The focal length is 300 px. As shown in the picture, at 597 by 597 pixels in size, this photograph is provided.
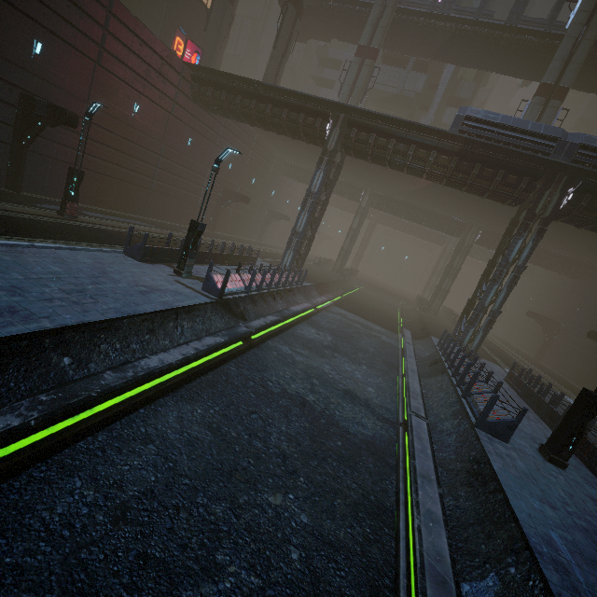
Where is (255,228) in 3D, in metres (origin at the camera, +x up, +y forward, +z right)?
(10.14, 42.97, -6.24)

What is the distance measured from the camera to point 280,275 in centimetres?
1748

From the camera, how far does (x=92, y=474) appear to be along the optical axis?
4.84 metres

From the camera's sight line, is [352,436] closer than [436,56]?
Yes

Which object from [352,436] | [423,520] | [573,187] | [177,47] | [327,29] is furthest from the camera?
[327,29]

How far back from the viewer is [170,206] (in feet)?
89.2

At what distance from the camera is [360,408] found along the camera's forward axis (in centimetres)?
1029

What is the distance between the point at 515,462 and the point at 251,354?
861cm

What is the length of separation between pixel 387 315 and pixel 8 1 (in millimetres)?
32433

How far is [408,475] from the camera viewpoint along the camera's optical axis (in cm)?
748

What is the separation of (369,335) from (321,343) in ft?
21.6

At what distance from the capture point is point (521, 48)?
2730 centimetres

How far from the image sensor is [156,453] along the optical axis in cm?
563

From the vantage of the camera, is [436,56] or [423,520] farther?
[436,56]

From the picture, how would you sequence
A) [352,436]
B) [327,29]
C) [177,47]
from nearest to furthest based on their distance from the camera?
1. [352,436]
2. [177,47]
3. [327,29]

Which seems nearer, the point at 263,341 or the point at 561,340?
the point at 263,341

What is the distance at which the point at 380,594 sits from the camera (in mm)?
4758

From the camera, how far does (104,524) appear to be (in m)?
4.25

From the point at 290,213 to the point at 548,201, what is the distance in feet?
125

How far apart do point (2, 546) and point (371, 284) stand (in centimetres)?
4802

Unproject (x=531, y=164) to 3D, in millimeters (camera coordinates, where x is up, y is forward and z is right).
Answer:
(7588, 16922, 13194)

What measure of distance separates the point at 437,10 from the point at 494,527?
133ft

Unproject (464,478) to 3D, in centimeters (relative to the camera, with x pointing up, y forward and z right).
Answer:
(-475, 785, 436)
